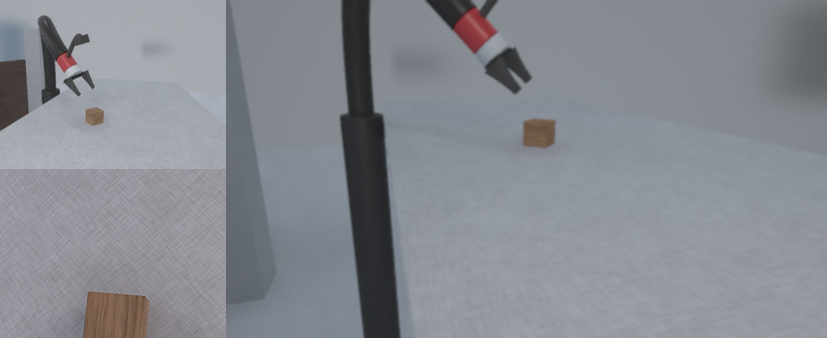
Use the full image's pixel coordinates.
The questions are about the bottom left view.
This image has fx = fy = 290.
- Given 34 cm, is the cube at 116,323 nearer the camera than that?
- Yes
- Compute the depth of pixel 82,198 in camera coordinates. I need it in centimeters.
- The camera is 28.0 cm from pixel 82,198.
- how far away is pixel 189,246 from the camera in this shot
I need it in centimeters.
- It's roughly 24.8 cm from the lens.
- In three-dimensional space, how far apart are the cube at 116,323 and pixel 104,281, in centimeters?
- The distance is about 6.0 cm.
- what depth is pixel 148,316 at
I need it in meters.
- 0.239 m or so.
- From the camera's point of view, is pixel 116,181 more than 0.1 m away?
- Yes
